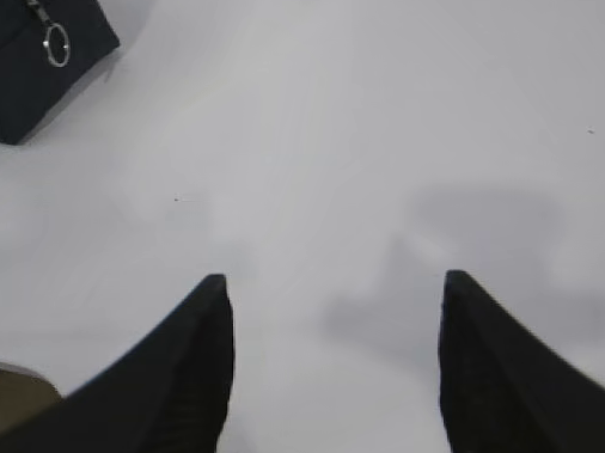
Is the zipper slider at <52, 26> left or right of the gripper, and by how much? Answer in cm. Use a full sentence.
The side offset from the fingertips to the zipper slider at <52, 26> works out to 18.6cm to the left.
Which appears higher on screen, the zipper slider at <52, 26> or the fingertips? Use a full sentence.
The zipper slider at <52, 26> is higher in the photo.
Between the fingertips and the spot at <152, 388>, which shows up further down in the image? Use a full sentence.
The spot at <152, 388> is further down in the image.
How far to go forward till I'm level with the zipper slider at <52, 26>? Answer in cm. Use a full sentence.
Only counting the approach direction, the zipper slider at <52, 26> is forward of the fingertip plane by 31.9cm.
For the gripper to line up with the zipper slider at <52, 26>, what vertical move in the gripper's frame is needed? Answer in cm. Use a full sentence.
In the eye-in-hand camera, the up/down gap between the gripper's aim and the zipper slider at <52, 26> is 0.8cm up.
